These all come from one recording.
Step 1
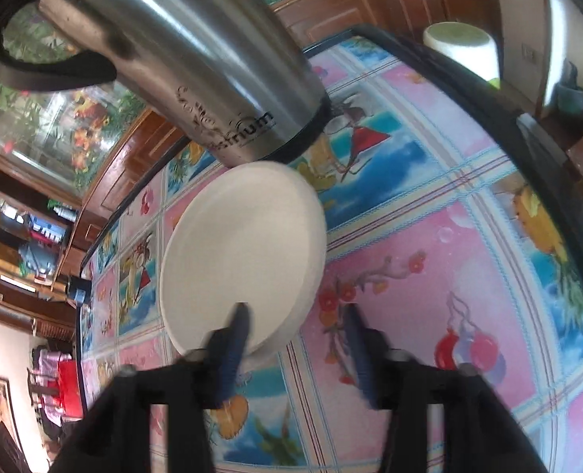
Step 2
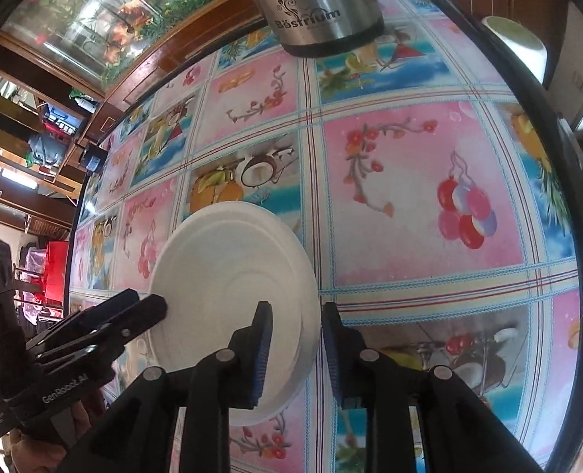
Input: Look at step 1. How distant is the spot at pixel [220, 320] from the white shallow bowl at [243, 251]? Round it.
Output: 0.05 m
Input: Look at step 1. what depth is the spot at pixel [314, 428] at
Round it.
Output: 0.12 m
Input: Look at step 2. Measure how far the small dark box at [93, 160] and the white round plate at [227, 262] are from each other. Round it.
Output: 0.50 m
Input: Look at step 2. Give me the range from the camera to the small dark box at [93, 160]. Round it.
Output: 0.39 m
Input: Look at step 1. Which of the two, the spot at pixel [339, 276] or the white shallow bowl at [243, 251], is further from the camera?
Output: The white shallow bowl at [243, 251]
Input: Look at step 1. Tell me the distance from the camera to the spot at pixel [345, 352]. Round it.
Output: 0.13 m
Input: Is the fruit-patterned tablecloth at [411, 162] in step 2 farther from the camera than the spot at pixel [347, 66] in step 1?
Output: No
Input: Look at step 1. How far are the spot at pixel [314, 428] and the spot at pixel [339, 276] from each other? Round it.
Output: 0.10 m
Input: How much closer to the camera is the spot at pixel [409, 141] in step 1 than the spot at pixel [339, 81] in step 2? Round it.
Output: 0.04 m
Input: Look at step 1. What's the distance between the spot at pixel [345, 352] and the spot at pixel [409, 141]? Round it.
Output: 0.15 m
